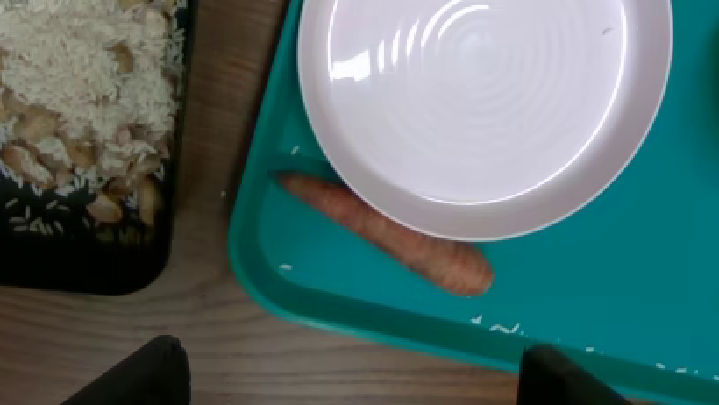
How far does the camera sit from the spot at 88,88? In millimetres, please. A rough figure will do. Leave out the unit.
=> 252
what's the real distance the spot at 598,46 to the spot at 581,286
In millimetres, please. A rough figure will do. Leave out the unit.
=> 136
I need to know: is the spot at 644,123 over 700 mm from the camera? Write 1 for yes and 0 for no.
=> 0
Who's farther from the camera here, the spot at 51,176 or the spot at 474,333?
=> spot at 474,333
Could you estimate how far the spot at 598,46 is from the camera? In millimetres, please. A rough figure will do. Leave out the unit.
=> 290
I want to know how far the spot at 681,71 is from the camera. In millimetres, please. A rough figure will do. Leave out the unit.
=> 305
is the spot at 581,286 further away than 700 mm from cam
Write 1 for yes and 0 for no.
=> 0
